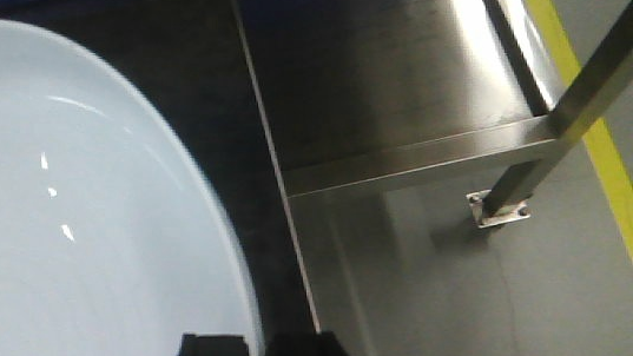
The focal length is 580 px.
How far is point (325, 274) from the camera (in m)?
1.159
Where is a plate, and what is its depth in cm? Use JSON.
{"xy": [58, 239], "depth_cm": 18.1}
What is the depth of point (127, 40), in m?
0.405
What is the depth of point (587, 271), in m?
1.098
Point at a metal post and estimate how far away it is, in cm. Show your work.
Position in the image: (605, 77)
Opposite edges: (555, 107), (586, 129)
Span in pixels = √((586 − 555)² + (129 − 107)²) = 38 px
True span ≈ 4.8 cm
Depth = focal length × true span ÷ span in pixels = 580 × 4.8 ÷ 38 = 73.3 cm
